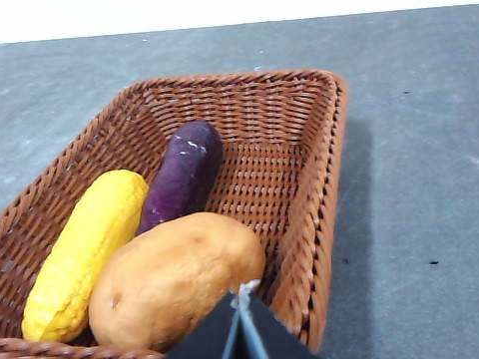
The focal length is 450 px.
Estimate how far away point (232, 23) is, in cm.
70.9
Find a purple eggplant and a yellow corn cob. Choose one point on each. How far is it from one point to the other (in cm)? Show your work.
Purple eggplant: at (181, 187), depth ~ 29.6 cm
Yellow corn cob: at (103, 222), depth ~ 26.8 cm
Difference in the image plane ~ 4.8 cm
Depth difference = 29.6 - 26.8 = 2.8 cm
Total distance = sqrt(difference in the image plane**2 + depth difference**2) = sqrt(4.8**2 + 2.8**2) = 5.6 cm
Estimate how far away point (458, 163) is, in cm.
35.1
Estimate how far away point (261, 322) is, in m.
0.107
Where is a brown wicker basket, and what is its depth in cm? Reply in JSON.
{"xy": [278, 120], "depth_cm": 38.4}
